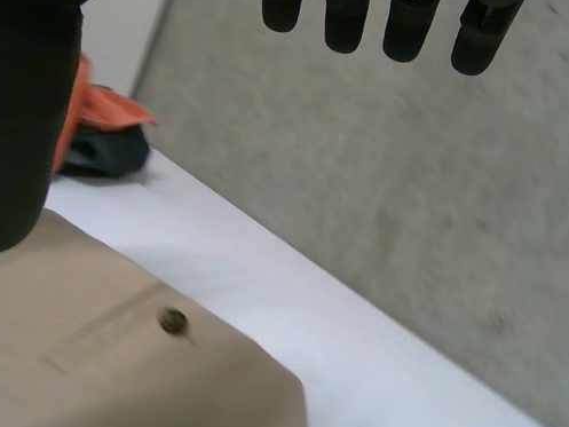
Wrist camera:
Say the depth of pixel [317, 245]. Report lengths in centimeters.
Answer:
69.6 centimeters
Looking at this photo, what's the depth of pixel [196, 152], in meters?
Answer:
0.833 meters
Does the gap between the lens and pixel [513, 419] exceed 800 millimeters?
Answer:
no
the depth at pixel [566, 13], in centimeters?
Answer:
52.8 centimeters
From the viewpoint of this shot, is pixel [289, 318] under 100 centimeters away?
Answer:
yes
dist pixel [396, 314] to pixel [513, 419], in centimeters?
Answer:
17.9 centimeters
